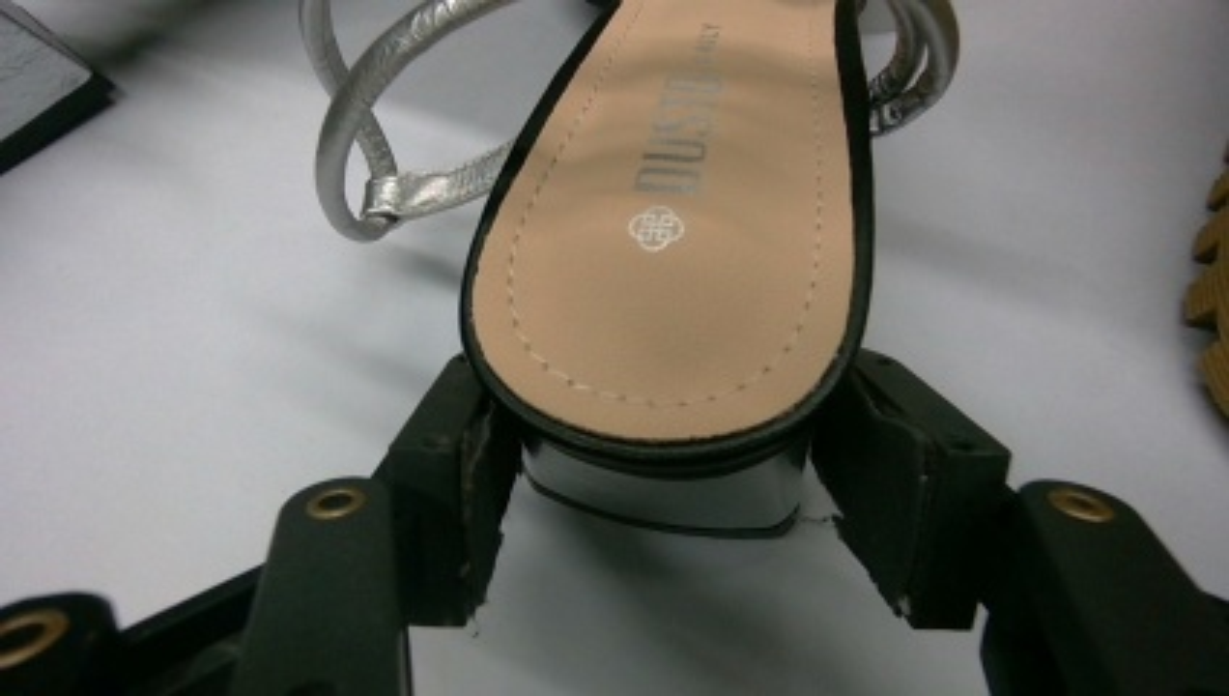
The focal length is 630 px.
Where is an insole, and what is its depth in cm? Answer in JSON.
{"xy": [662, 276], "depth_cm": 7.9}
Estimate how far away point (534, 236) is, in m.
0.09
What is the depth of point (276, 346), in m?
0.14
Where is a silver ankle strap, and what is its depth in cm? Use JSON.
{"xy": [413, 195], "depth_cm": 13.7}
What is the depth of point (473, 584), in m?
0.07
